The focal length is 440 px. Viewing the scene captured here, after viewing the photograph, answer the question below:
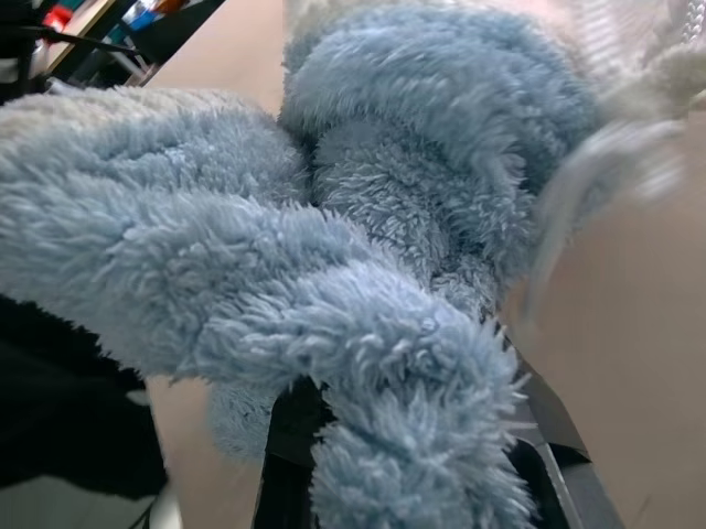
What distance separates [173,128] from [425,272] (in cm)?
4.5

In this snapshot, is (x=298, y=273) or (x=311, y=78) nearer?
(x=298, y=273)

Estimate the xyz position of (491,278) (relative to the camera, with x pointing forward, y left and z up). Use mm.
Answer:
(72, -25, -3)

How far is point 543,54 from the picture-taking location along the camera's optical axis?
72mm

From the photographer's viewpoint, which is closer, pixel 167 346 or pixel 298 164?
pixel 167 346

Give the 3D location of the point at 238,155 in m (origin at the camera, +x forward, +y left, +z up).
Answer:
(0.073, 0.017, 0.017)

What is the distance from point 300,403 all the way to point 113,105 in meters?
0.052

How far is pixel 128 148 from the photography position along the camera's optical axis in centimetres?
6.3

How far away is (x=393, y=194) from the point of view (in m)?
0.073

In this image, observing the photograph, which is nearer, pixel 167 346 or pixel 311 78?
pixel 167 346

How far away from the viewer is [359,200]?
0.073 meters

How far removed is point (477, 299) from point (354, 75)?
43 mm

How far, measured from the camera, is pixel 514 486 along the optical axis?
5.5 cm

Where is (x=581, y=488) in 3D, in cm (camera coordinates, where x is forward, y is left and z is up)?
(5.8, -3.2, -3.1)

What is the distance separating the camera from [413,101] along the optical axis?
2.82 inches

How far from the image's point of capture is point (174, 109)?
6.9cm

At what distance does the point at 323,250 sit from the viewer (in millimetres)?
58

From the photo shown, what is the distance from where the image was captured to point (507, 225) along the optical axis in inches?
2.82

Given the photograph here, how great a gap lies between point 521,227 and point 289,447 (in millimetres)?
50

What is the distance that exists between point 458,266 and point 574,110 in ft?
0.108

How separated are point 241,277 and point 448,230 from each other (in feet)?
0.119
